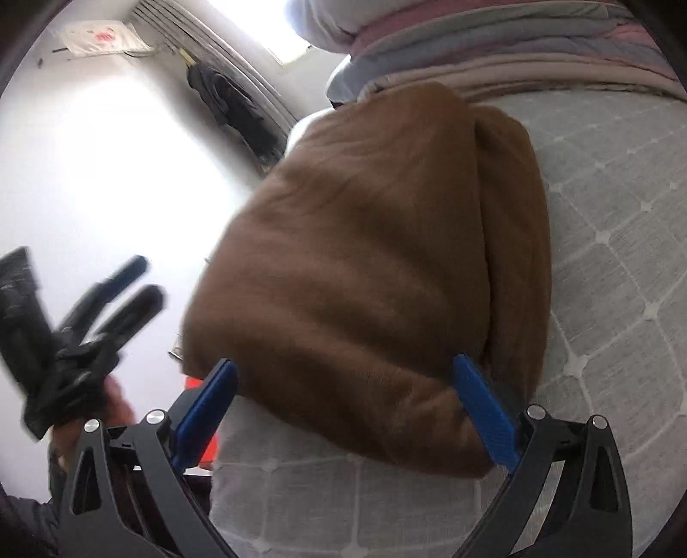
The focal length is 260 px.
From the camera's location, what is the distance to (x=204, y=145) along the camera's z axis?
158.2 centimetres

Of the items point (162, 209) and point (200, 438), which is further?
point (162, 209)

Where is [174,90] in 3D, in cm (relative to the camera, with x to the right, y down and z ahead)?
(-137.6, -155.6, 133.1)

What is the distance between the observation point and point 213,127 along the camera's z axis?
173.0 cm

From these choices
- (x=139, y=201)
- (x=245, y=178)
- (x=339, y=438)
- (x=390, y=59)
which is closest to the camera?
(x=339, y=438)

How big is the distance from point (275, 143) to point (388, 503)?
8.160ft

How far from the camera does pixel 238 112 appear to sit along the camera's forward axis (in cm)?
172.2

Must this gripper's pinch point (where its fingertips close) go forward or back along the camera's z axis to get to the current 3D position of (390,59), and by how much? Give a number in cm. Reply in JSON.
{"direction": "forward", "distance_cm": 38.6}

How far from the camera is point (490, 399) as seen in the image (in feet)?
0.242

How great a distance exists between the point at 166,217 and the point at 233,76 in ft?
4.587

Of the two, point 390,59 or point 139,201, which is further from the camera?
point 139,201

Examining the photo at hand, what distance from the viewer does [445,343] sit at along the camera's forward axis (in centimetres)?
10.9

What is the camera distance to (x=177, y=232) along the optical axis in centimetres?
118.2

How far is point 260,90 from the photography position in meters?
1.686

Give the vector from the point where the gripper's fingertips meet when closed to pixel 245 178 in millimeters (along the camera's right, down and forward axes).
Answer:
(-833, -920, 1825)

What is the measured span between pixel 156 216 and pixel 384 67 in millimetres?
1236

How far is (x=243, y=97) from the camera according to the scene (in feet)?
5.339

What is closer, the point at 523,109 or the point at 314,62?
the point at 523,109

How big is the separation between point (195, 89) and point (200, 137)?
0.623 metres

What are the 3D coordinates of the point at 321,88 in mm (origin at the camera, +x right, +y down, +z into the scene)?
(-224, -1781, 1911)

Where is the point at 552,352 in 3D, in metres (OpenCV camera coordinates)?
(0.116, 0.038, 0.113)

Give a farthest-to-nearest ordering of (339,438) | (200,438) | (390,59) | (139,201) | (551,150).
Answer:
(139,201)
(390,59)
(551,150)
(339,438)
(200,438)

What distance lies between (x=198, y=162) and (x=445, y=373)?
195.2 cm

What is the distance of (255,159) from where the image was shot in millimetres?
2131

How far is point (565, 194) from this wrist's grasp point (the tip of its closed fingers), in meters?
0.214

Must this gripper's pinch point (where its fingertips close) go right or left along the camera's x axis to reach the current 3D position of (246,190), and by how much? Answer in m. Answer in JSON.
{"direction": "left", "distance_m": 0.797}

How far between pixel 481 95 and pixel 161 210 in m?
1.456
